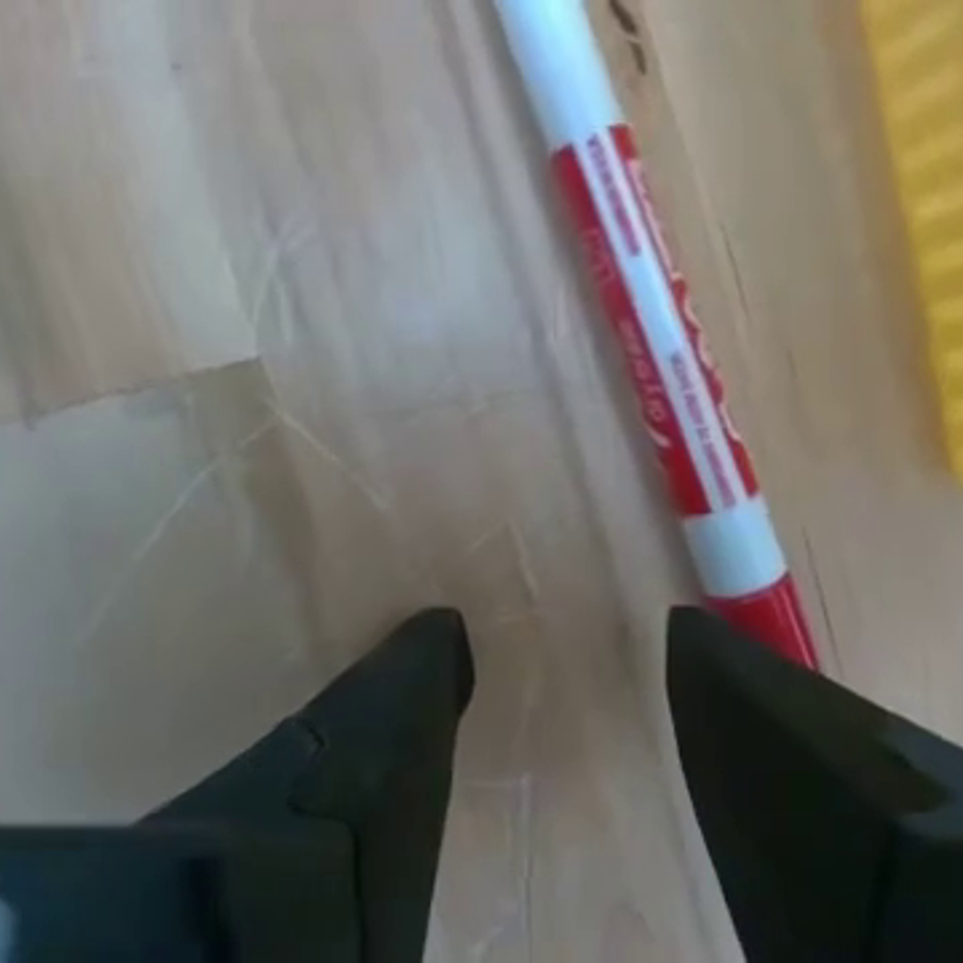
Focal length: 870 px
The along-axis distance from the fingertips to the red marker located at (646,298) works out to 0.01 metres.
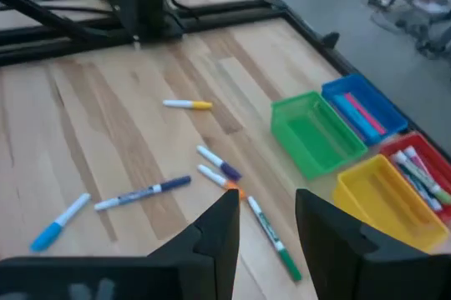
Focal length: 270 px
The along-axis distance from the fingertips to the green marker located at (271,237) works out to 0.23 metres.
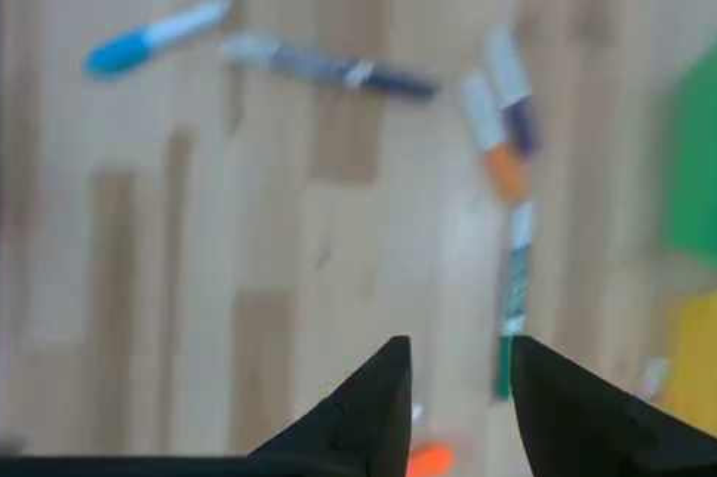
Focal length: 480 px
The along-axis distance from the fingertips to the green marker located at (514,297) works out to 0.21 metres.
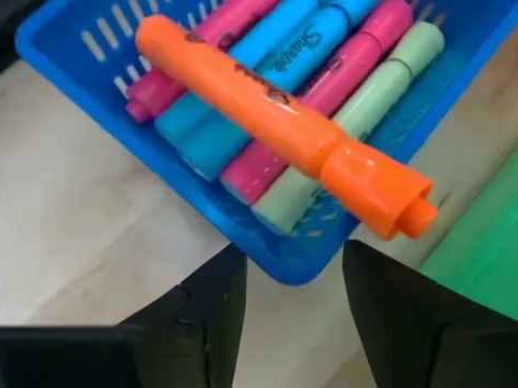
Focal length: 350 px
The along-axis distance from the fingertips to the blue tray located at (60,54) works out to 0.03 metres.
